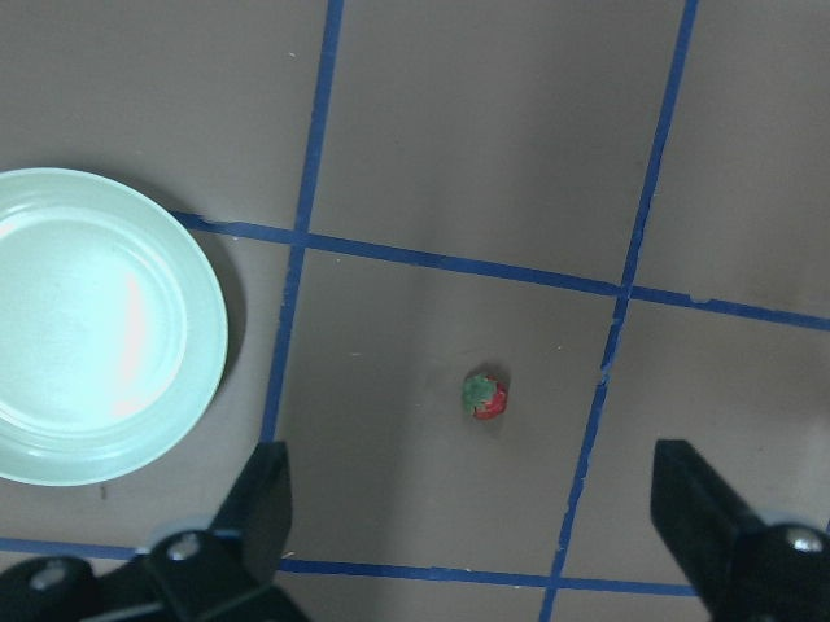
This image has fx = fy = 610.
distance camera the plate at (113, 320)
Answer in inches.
13.9 inches.
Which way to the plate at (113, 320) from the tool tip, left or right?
Left.
